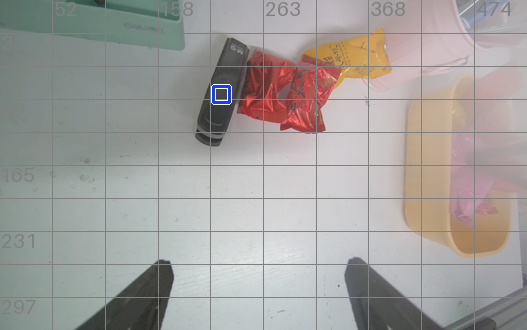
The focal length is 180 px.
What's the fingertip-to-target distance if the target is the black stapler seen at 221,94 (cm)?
14 centimetres
